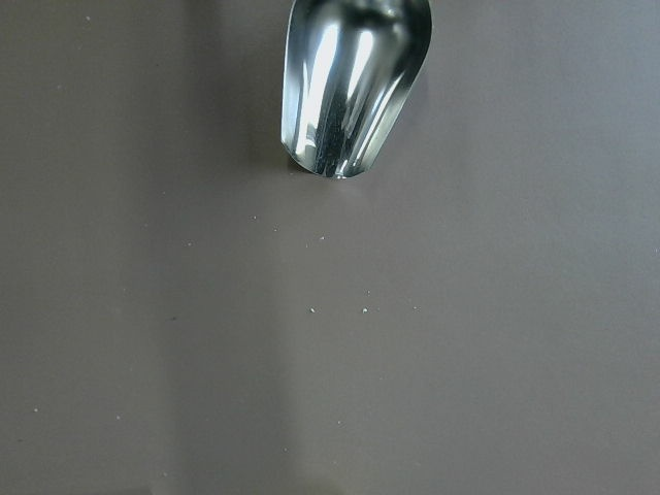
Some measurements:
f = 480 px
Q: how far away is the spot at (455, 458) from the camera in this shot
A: 36 cm
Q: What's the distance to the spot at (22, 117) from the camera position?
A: 36 cm
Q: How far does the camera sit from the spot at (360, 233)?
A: 36 cm
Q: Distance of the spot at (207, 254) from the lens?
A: 36 cm
